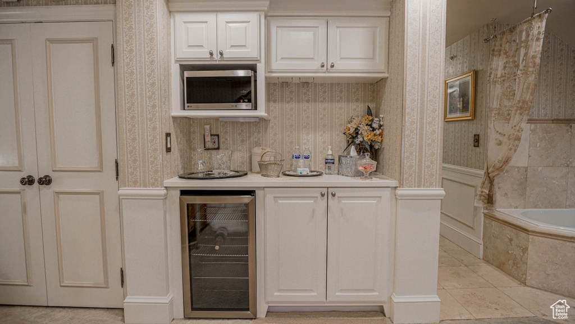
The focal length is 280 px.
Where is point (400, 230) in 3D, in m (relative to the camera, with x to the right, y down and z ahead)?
(0.80, 0.49, 2.00)

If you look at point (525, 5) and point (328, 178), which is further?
point (525, 5)

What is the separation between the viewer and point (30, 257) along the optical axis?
2.18 metres

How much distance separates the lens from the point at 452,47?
382 cm

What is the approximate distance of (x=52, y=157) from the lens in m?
2.10

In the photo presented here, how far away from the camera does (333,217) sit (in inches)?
79.4

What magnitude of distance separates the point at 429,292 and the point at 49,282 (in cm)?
290

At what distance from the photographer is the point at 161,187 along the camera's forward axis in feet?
6.50

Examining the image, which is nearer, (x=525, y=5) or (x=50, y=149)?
(x=50, y=149)

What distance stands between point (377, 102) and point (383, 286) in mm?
1477

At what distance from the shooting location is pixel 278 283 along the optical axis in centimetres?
206

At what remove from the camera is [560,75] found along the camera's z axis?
3.01m

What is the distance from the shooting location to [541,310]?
2.15 m

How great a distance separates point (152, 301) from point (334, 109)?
2075mm

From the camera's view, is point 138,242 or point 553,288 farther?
point 553,288

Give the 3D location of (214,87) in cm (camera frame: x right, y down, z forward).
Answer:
(-55, -56, 210)

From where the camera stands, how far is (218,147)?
2.50 meters

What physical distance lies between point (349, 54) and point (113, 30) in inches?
69.2

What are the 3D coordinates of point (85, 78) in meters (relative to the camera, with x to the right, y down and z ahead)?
(-1.49, -0.61, 2.06)

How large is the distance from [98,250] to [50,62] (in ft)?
4.72

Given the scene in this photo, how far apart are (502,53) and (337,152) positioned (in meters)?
1.94
